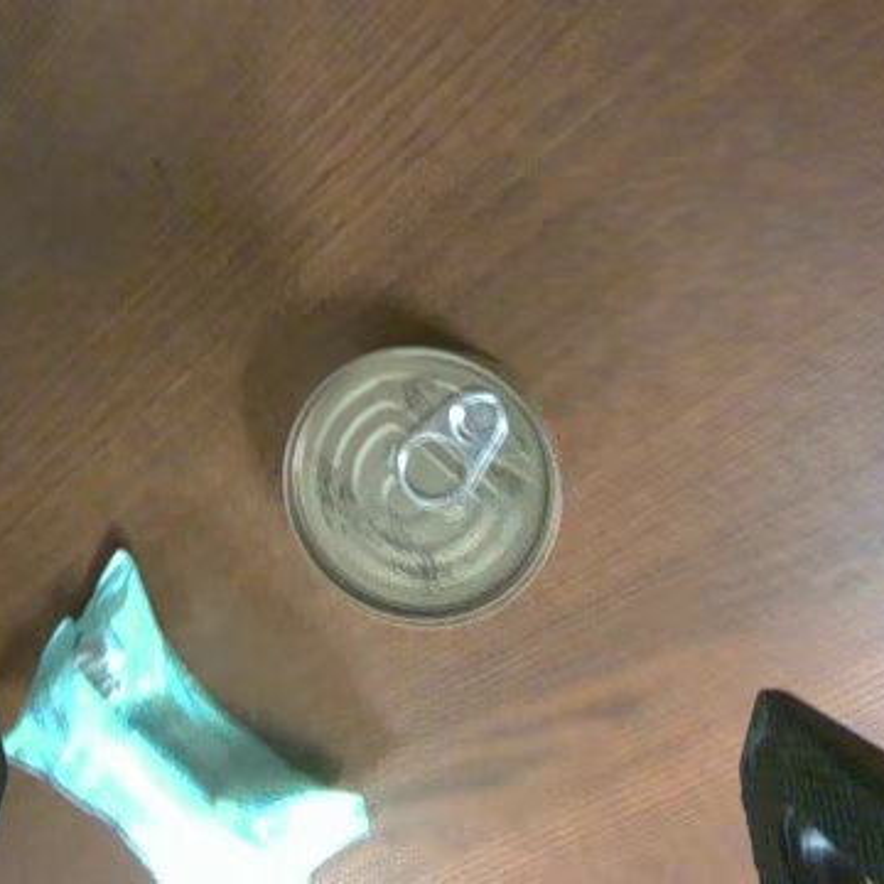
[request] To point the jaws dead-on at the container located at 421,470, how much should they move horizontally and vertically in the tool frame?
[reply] 11 millimeters right / 26 millimeters down.
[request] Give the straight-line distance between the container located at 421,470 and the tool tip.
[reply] About 124 millimeters.
